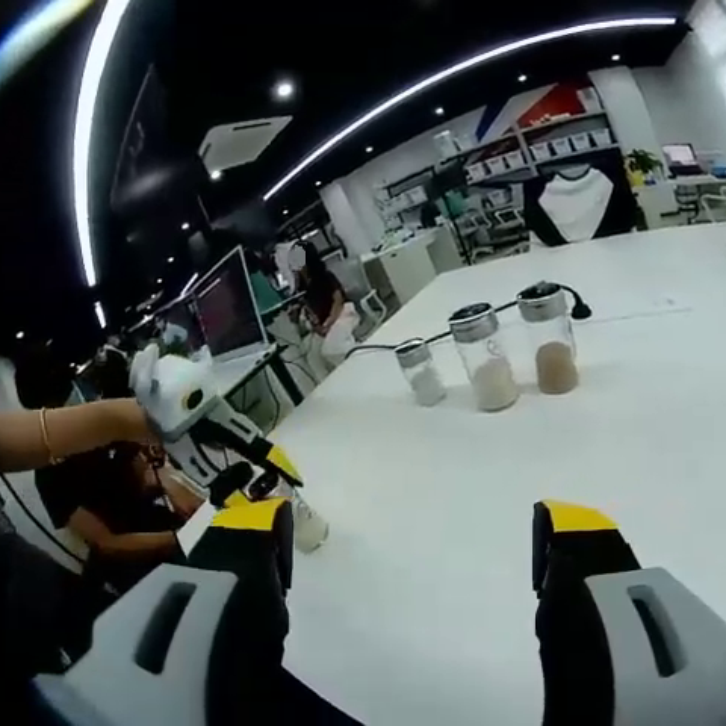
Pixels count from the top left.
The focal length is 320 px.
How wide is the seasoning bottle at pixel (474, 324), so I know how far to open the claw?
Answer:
I'd say 4.6 centimetres.
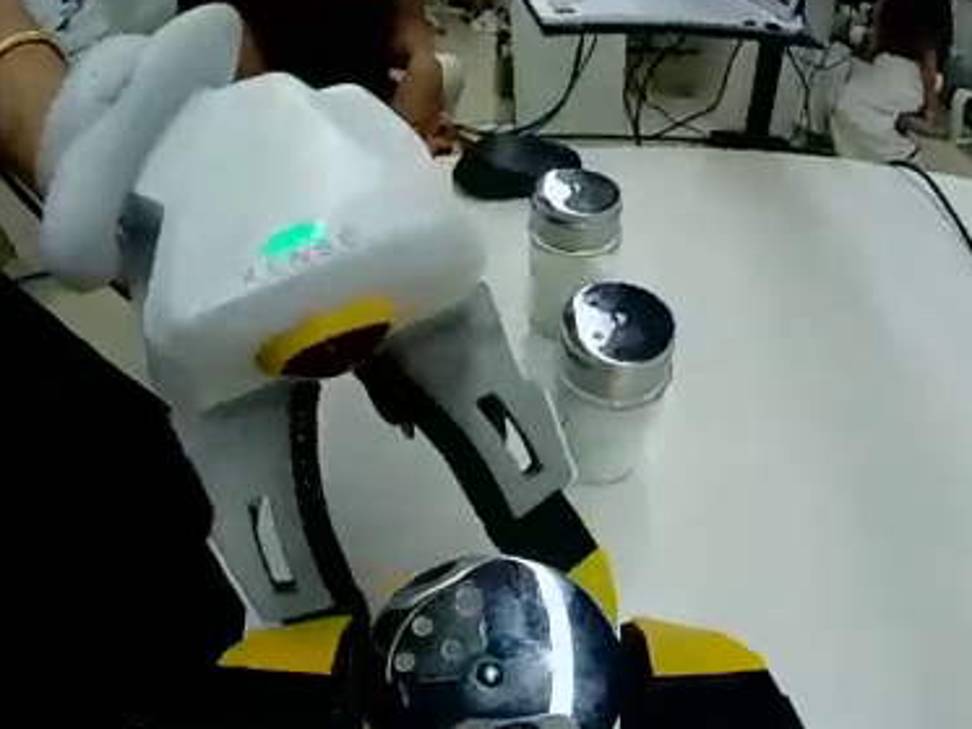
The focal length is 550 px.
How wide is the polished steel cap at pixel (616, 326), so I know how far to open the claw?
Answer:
I'd say 4.1 centimetres.
